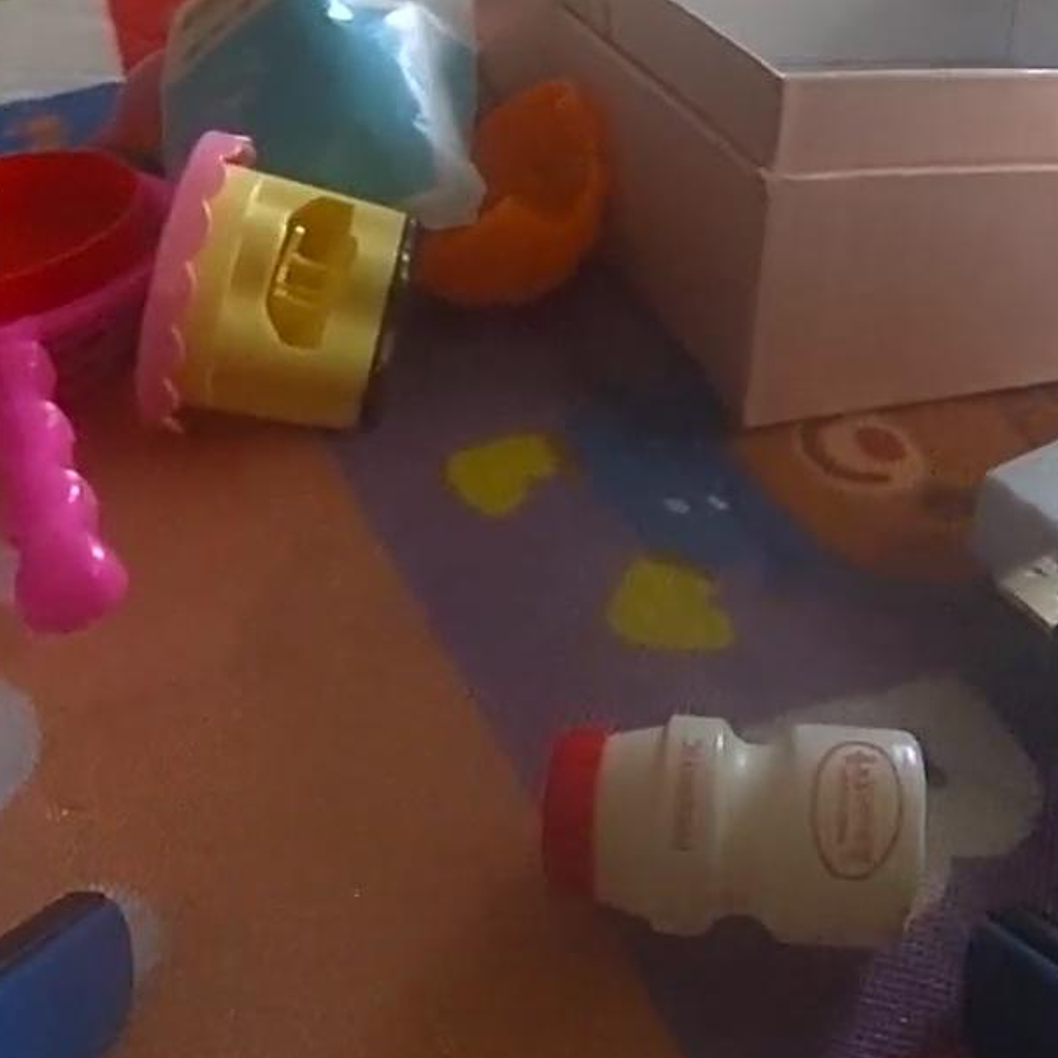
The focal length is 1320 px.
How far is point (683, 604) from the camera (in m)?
0.204
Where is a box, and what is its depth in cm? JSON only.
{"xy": [932, 137], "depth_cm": 21.0}
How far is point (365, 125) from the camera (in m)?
0.241
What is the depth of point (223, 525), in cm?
22.0
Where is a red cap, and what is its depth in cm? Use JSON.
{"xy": [581, 755], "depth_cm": 15.2}
